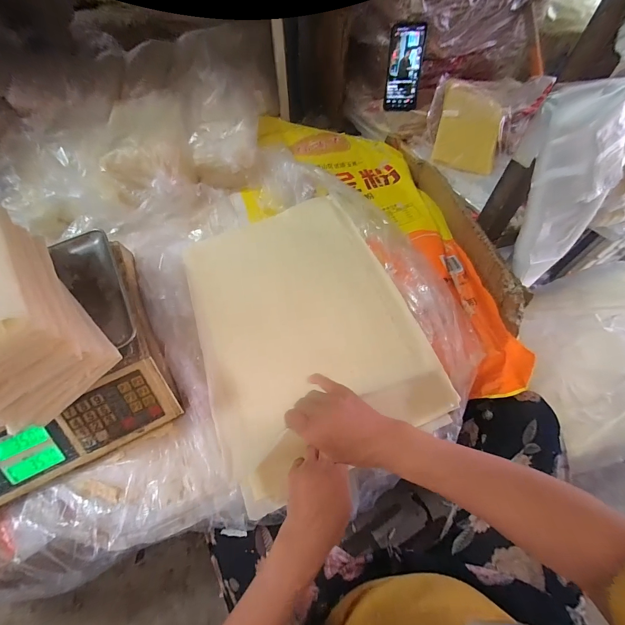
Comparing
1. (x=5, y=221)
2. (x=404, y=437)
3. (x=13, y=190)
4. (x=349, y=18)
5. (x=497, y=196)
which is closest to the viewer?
(x=404, y=437)

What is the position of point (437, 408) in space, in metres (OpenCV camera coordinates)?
(0.183, 0.140, 0.442)

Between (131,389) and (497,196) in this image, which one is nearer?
(131,389)

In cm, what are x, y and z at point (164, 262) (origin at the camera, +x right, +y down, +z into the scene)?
(-26.6, -9.1, 54.6)

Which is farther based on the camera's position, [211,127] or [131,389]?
[211,127]

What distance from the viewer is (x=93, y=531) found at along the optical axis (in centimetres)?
38.5

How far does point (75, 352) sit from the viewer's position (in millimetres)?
328

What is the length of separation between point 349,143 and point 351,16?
0.993 feet

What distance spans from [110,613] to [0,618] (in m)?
0.246

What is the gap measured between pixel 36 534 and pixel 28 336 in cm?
28.0

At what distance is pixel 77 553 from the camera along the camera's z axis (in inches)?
15.19

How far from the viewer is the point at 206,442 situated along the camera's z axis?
428mm

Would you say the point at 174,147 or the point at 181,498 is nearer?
the point at 181,498

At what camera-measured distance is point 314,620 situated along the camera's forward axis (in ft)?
1.263

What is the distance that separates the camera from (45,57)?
2.651 ft

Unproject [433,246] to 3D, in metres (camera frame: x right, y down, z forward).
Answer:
(0.232, -0.127, 0.583)

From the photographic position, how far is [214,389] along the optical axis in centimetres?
46.3

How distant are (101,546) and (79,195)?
56.6 centimetres

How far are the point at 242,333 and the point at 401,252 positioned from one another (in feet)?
1.073

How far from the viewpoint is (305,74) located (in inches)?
40.40

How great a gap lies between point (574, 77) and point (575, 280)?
1.833 ft

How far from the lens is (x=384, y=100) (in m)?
0.732

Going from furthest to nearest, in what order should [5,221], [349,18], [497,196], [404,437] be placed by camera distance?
[349,18]
[497,196]
[5,221]
[404,437]
